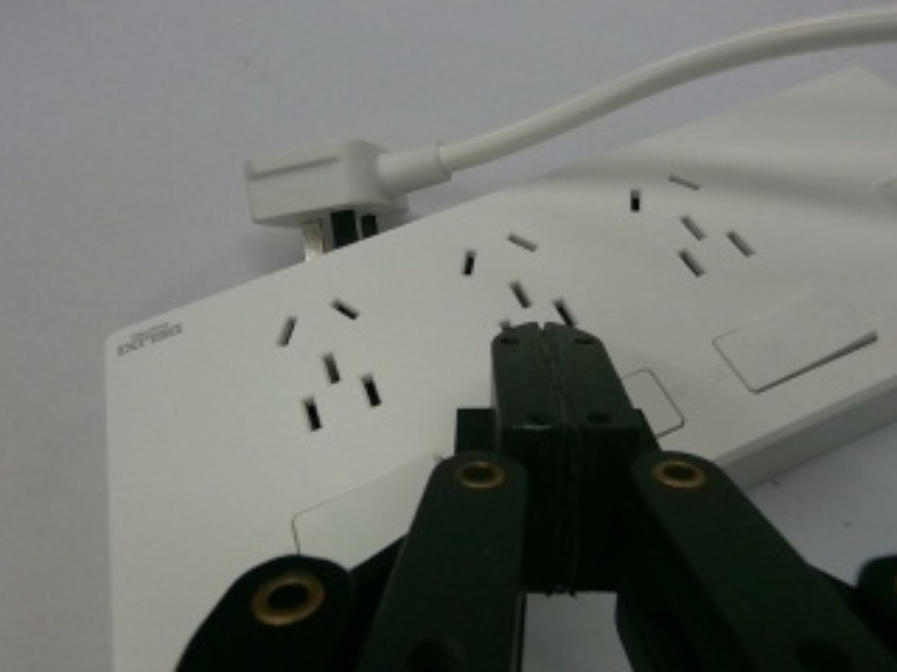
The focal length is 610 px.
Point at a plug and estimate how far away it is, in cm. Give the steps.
Position in the image: (329, 189)
Edge pixels: (254, 214), (445, 171)
Size in the image = sqrt((445 - 254)**2 + (214 - 171)**2) = 196 px
Actual size ~ 5.0 cm
Depth = focal length * actual size / size in the image = 610 * 5.0 / 196 = 15.6 cm
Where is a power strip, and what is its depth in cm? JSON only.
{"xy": [811, 261], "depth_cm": 13.1}
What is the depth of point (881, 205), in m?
0.138
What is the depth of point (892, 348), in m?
0.117
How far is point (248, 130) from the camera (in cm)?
22.4
